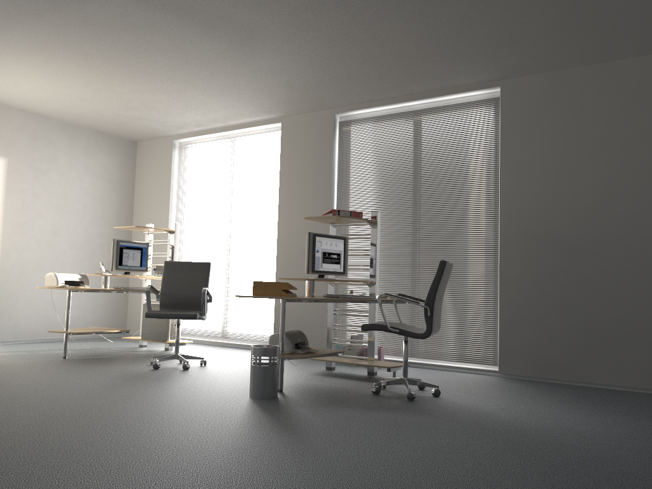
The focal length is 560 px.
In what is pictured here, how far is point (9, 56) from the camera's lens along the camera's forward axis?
18.3 ft

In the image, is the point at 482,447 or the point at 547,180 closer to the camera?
the point at 482,447

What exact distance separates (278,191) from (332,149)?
1051 millimetres

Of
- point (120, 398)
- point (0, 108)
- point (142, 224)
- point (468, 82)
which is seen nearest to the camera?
point (120, 398)

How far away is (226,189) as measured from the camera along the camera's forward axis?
796 centimetres

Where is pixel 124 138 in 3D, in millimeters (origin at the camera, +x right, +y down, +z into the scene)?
(-3064, -1612, 8586)

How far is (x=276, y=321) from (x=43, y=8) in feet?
13.6

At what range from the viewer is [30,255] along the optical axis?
24.0 feet

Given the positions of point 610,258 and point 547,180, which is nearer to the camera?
point 610,258

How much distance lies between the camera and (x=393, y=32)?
4786mm

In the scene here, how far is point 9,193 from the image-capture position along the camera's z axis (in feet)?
23.3

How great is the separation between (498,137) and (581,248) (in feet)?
4.64

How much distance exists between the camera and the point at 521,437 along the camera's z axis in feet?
10.5

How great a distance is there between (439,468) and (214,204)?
19.9ft

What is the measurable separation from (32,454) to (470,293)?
4344 mm

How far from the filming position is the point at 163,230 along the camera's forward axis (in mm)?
6867

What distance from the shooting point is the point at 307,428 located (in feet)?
10.6

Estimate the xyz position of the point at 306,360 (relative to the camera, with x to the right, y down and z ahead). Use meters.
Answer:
(-0.22, 1.30, 6.35)

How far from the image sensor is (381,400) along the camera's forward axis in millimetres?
4135

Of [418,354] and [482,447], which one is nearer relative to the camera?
[482,447]

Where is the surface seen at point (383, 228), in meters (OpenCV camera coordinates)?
(0.66, -0.19, 6.44)

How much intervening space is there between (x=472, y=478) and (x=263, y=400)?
1.90 m

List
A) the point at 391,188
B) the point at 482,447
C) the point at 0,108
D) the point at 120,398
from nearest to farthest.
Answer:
the point at 482,447 → the point at 120,398 → the point at 391,188 → the point at 0,108
